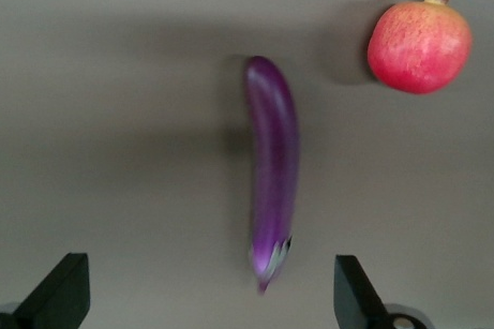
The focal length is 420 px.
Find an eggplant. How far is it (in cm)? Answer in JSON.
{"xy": [271, 163], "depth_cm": 36.6}
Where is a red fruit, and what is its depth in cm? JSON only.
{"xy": [420, 44], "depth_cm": 31.7}
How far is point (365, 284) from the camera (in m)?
0.127
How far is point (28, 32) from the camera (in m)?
0.325
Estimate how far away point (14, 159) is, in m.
0.356
